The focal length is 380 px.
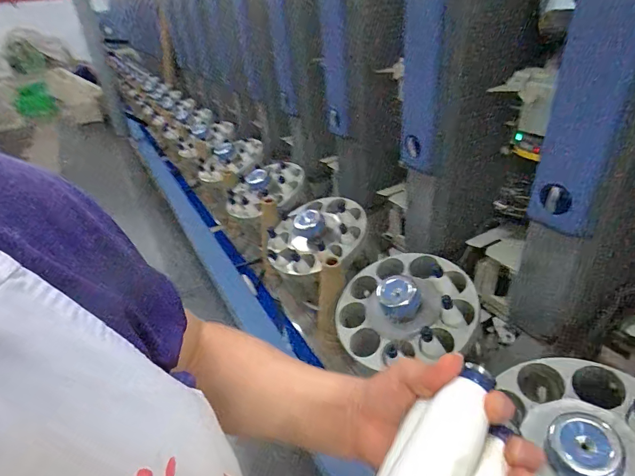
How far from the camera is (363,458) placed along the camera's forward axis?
0.973 feet

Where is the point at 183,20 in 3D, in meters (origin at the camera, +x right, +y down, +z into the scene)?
(-0.716, -1.160, 2.036)

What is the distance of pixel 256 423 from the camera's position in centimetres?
34.2

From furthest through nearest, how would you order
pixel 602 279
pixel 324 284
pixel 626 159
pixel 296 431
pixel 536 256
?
pixel 324 284 > pixel 536 256 > pixel 602 279 > pixel 626 159 > pixel 296 431

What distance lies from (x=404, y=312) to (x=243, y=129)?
149.3cm

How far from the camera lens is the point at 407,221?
1.095 meters

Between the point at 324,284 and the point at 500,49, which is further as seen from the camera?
the point at 324,284

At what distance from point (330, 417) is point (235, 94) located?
5.730ft

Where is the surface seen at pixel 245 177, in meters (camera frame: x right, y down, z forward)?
(-0.220, -0.185, 1.168)

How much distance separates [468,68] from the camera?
2.254 ft

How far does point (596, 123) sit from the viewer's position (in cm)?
56.6

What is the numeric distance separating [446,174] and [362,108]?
0.323 metres

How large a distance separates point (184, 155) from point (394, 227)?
37.84 inches

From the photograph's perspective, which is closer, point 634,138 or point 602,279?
point 634,138

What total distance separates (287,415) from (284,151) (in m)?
1.385

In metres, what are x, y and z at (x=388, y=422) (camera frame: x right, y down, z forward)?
(0.053, 0.138, 0.285)

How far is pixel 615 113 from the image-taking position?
0.535 metres

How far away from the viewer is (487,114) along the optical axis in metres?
0.736

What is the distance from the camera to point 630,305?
2.086 feet

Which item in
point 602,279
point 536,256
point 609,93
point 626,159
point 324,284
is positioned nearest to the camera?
point 609,93

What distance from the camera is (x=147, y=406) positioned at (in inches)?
7.68

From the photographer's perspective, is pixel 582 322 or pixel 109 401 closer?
pixel 109 401

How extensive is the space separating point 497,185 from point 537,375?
1.370 feet
